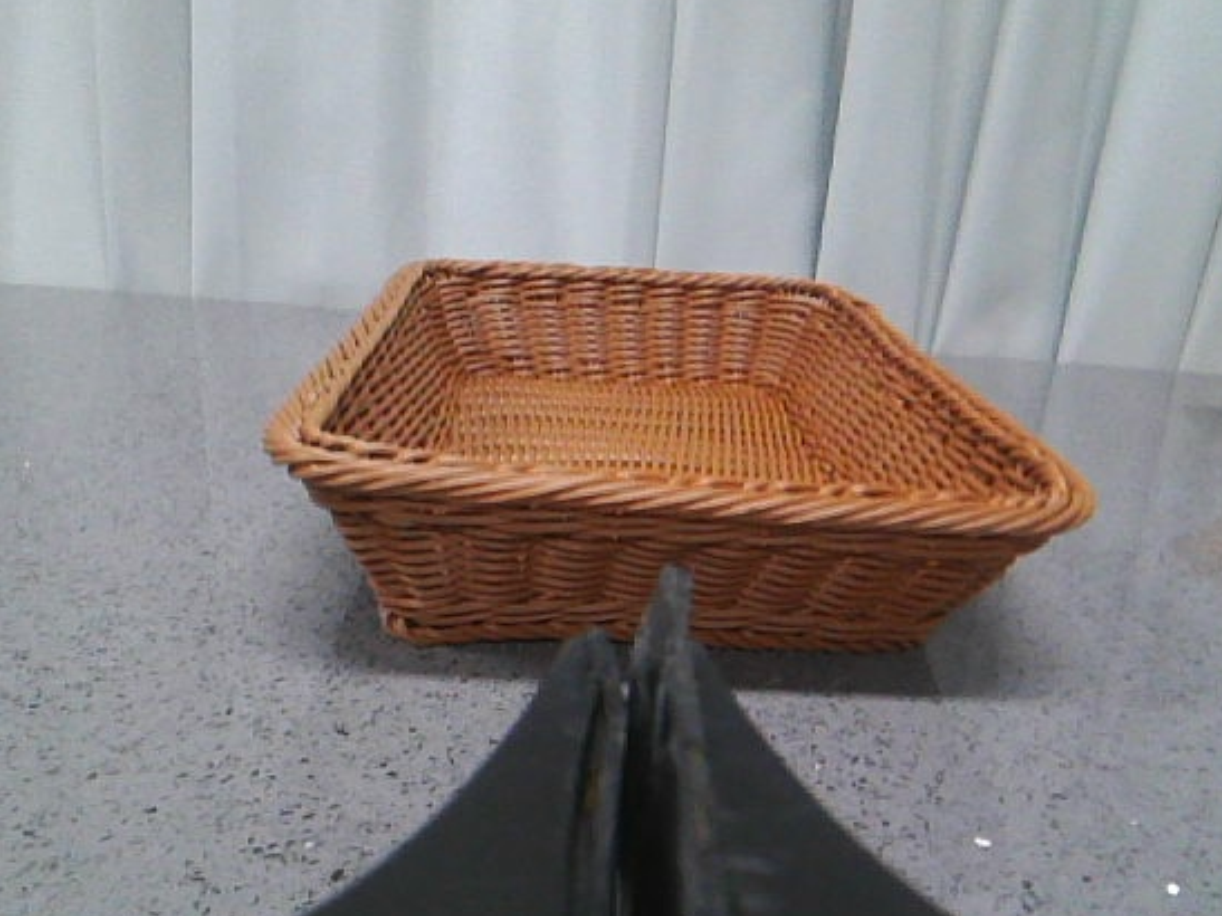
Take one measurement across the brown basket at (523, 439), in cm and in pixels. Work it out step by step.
True span ≈ 23.8 cm
Edge pixels: (268, 449), (1061, 461)
Span in the image = √((1061 - 268)² + (461 - 449)²) = 793 px
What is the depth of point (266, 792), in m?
0.265
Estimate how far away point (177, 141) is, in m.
0.724
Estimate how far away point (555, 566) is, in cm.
31.3
